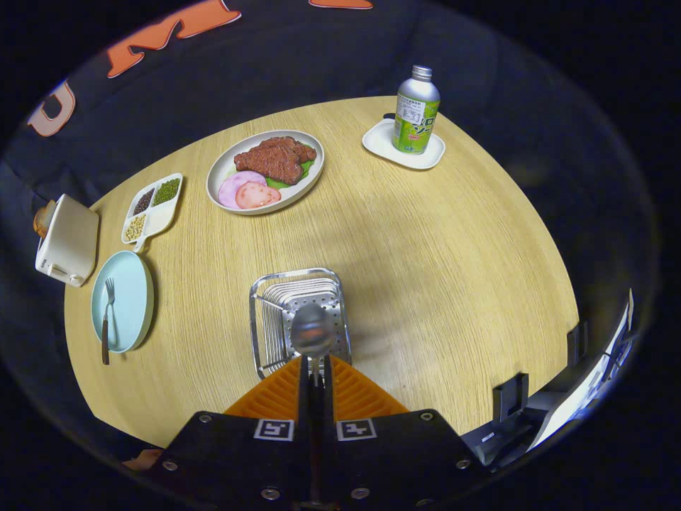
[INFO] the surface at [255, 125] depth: 0.441m.
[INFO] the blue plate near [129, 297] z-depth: 0.272m.
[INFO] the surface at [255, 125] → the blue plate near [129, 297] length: 0.498m.
